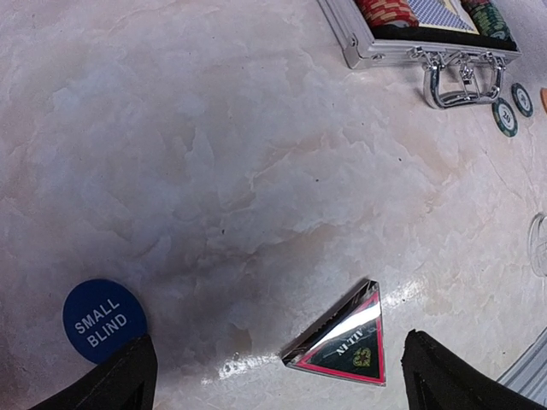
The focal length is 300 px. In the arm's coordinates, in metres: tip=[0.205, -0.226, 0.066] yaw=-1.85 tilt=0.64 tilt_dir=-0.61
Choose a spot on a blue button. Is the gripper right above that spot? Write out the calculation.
Blue button: pixel (103, 315)
Going straight down, the gripper lands at: (250, 317)
Offset right in the picture ≈ -0.078 m
Offset up in the picture ≈ 0.001 m
Picture right, in the arm's axes = (cos(yaw), sin(yaw)) = (cos(-1.85), sin(-1.85)) = (-0.276, -0.961)
Picture up, in the arm's axes = (-sin(yaw), cos(yaw)) = (0.961, -0.276)
Move = offset right * picture right + offset up * picture up = -0.078 * (-0.276, -0.961) + 0.001 * (0.961, -0.276) = (0.022, 0.075) m
New position = tip + move = (0.205, -0.226) + (0.022, 0.075) = (0.227, -0.151) m
Length of the move = sqrt(0.022^2 + 0.075^2) = 0.078 m
Lined up (within 0.02 m)? 0.078 >= 0.02, so no
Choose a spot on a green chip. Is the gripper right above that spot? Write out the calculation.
Green chip: pixel (521, 96)
Going straight down, the gripper lands at: (250, 317)
Offset right in the picture ≈ 0.292 m
Offset up in the picture ≈ 0.182 m
Picture right, in the arm's axes = (cos(yaw), sin(yaw)) = (cos(-1.85), sin(-1.85)) = (-0.276, -0.961)
Picture up, in the arm's axes = (-sin(yaw), cos(yaw)) = (0.961, -0.276)
Move = offset right * picture right + offset up * picture up = 0.292 * (-0.276, -0.961) + 0.182 * (0.961, -0.276) = (0.094, -0.331) m
New position = tip + move = (0.205, -0.226) + (0.094, -0.331) = (0.299, -0.557) m
Length of the move = sqrt(0.094^2 + (-0.331)^2) = 0.344 m
Lined up (within 0.02 m)? 0.344 >= 0.02, so no
